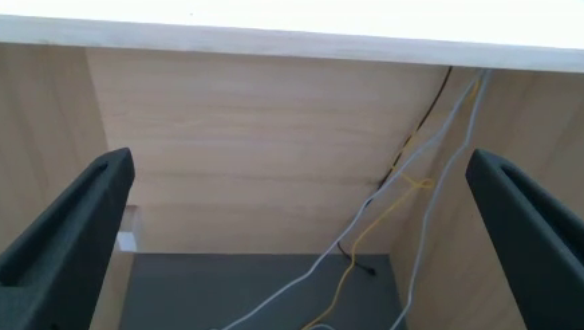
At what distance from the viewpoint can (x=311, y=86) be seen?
87.2 cm

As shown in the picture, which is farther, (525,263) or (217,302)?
(217,302)

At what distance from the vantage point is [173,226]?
3.698ft

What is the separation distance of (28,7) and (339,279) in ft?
3.54

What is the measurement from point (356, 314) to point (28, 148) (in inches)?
34.11

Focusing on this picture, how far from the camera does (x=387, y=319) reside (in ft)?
3.77

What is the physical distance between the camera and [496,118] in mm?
823

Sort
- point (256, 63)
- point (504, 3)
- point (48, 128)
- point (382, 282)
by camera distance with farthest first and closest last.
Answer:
1. point (382, 282)
2. point (256, 63)
3. point (48, 128)
4. point (504, 3)

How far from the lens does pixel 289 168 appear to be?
101.7 centimetres

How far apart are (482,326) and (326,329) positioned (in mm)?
395

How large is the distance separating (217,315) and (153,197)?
1.093ft

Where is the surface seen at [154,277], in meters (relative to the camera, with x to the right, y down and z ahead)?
(-0.356, 0.291, 1.144)

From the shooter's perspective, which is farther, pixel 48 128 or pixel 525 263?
pixel 48 128

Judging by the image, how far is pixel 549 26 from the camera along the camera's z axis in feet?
0.97

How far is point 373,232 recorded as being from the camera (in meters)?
1.20

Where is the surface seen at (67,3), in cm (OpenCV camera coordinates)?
(-12.2, -8.8, 24.2)

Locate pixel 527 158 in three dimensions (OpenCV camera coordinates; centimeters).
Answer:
(37.9, -0.9, 74.5)

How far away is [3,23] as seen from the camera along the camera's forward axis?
228 mm

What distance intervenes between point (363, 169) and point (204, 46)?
0.83 m

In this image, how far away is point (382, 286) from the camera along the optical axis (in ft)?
3.96

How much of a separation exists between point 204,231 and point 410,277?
0.53 m

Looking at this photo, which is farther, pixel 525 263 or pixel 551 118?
pixel 551 118

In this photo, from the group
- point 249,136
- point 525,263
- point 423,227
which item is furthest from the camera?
point 423,227
